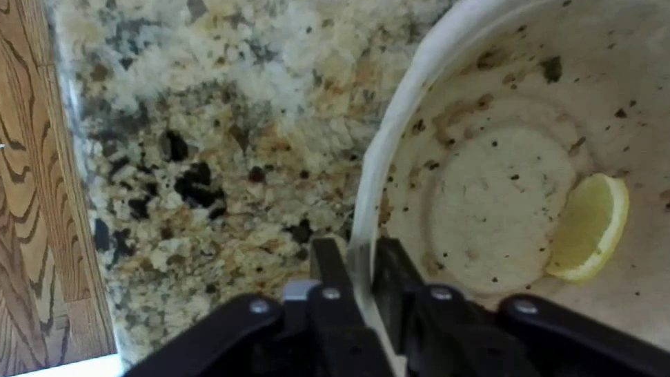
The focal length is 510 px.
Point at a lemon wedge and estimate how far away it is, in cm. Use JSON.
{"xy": [590, 229], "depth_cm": 24.2}
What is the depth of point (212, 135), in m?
0.21
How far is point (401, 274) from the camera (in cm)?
14.7
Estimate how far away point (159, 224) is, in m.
0.21
